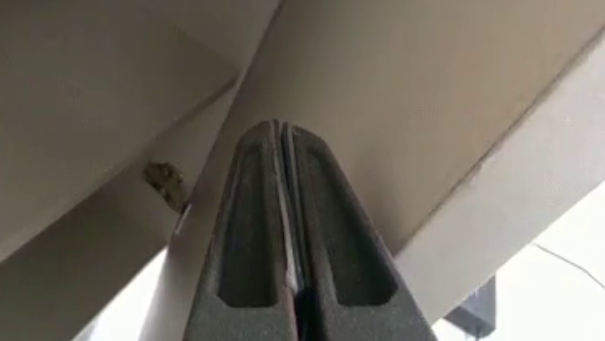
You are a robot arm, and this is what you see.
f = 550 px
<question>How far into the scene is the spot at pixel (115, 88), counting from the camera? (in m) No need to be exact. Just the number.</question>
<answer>0.41</answer>
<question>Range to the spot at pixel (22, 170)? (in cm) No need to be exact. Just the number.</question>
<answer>32</answer>
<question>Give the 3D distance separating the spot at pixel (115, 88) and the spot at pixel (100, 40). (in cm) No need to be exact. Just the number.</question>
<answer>7</answer>
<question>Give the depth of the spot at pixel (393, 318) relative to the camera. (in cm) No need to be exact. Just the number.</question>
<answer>8</answer>
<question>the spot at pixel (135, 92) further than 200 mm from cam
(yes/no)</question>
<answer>yes</answer>
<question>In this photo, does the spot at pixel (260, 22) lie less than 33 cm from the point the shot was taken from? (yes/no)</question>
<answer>no</answer>
